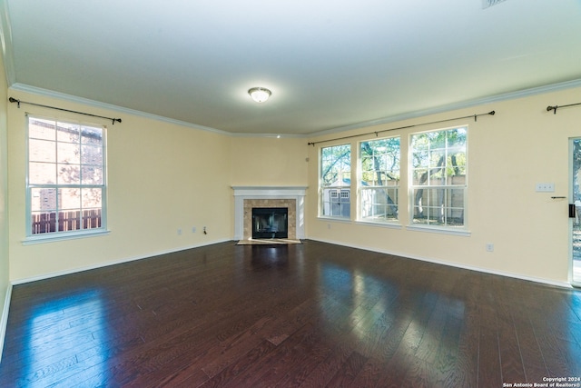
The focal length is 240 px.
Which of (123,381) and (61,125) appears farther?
(61,125)

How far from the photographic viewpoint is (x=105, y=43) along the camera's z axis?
2.20 meters

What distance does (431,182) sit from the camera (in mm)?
4141

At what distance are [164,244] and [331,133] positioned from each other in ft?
13.5

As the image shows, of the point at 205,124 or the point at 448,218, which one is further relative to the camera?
the point at 205,124

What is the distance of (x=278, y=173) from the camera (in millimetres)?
5844

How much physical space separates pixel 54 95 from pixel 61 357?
3391 mm

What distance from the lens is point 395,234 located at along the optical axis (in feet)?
14.7

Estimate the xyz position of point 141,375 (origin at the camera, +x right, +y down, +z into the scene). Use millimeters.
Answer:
(-967, 1176, 1562)

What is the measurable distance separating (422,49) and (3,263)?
15.0 feet

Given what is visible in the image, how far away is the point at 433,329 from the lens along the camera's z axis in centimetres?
208

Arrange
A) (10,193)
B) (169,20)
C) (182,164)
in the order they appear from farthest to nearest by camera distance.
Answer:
(182,164) → (10,193) → (169,20)

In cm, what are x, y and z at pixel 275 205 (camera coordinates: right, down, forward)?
(-36, 28, 581)

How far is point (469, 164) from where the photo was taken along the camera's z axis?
3.72 metres

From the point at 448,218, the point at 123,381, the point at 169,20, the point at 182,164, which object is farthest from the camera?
the point at 182,164

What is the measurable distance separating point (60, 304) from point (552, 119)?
617cm

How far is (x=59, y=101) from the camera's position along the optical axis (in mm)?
3387

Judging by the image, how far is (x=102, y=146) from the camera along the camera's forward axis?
381 centimetres

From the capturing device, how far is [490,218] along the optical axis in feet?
11.6

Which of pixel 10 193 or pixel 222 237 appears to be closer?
pixel 10 193

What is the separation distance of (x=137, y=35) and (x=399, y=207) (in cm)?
442

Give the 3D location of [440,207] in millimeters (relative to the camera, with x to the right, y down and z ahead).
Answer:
(2533, 230, 4066)

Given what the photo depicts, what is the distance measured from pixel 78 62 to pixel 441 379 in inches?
166
